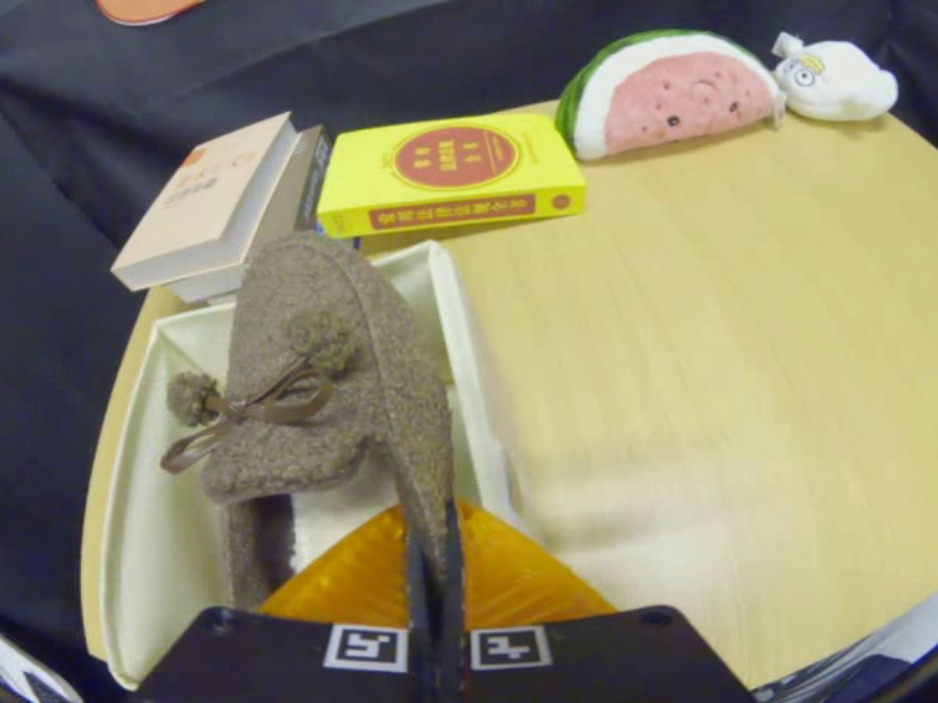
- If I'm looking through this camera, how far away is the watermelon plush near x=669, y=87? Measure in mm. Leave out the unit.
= 436
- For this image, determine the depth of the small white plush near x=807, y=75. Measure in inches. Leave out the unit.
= 17.1
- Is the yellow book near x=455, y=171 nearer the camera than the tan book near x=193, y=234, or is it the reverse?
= tan book
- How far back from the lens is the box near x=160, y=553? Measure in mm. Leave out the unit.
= 172
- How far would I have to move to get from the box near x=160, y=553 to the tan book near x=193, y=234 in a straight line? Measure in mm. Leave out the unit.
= 329
